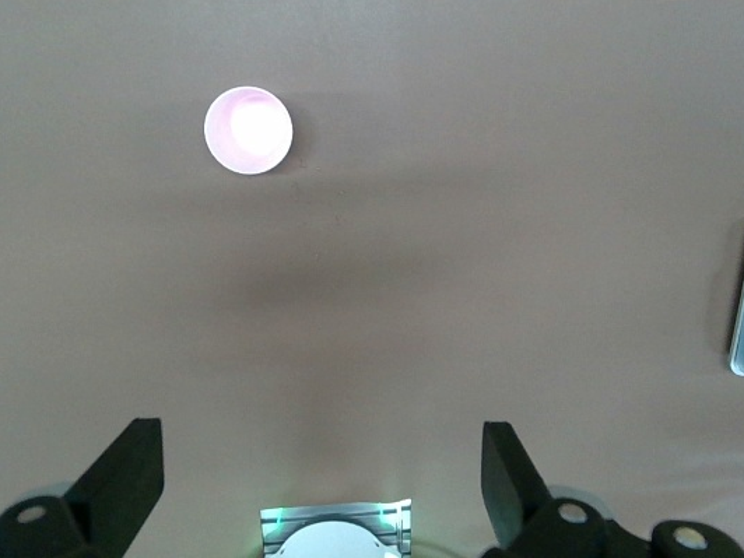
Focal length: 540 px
For a straight-on approach to the cup, shift the end effector 10 cm left and 12 cm up.
Depth-wise, along the approach, the cup lies in front of the fingers by 38 cm.
